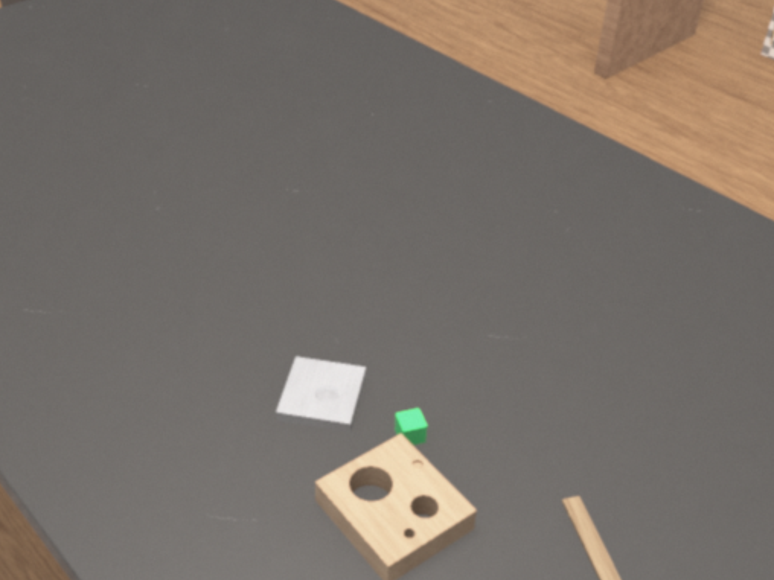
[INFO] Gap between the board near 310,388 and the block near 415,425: 4.3 centimetres
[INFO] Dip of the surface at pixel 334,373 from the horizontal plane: 0°
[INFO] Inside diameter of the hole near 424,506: 2.6 centimetres
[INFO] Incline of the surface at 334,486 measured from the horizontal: 1°
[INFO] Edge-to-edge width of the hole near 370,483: 4.0 centimetres
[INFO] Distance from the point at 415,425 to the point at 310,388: 12.1 centimetres
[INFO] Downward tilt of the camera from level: 41°
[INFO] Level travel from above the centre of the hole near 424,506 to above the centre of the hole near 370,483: 5.4 centimetres
